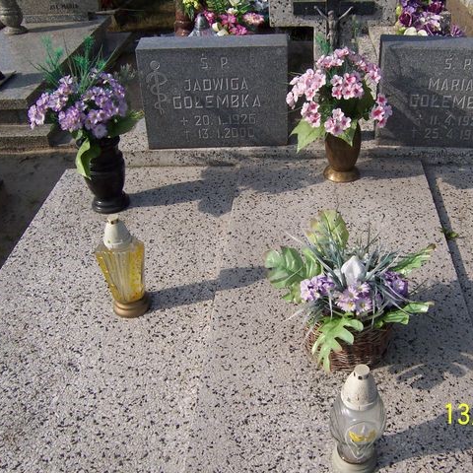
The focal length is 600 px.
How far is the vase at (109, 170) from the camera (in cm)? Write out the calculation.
Opposite edges: (100, 139), (109, 214)
Physical size ≈ 23.5 cm
Apparent size = sqrt((109 - 100)^2 + (214 - 139)^2) = 76 px
Distance = focal length * physical size / apparent size = 600 * 23.5 / 76 = 185.5 cm
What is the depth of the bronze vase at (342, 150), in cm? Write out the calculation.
Opposite edges: (357, 126), (356, 179)
Physical size ≈ 17.7 cm
Apparent size = sqrt((357 - 356)^2 + (179 - 126)^2) = 53 px
Distance = focal length * physical size / apparent size = 600 * 17.7 / 53 = 200.4 cm
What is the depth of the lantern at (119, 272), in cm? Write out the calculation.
Opposite edges: (115, 214), (126, 317)
Physical size ≈ 25.1 cm
Apparent size = sqrt((126 - 115)^2 + (317 - 214)^2) = 104 px
Distance = focal length * physical size / apparent size = 600 * 25.1 / 104 = 144.8 cm
